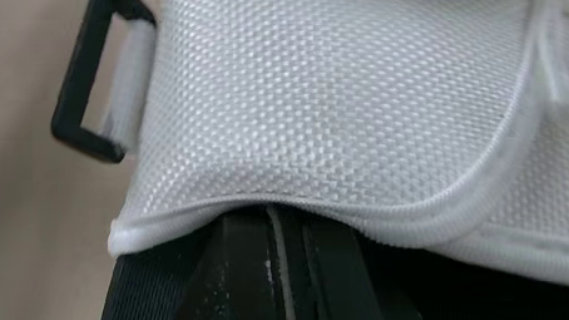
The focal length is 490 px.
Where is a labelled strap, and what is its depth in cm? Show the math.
Position in the image: (134, 67)
Endpoints: (118, 142), (141, 20)
Span in the image = √((141 - 118)² + (142 - 20)²) = 124 px
Actual span ≈ 2.3 cm
Depth = focal length × actual span / span in the image = 490 × 2.3 / 124 = 9.1 cm
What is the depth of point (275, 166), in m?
0.071
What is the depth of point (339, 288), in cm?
5.9
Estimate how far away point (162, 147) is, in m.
0.079
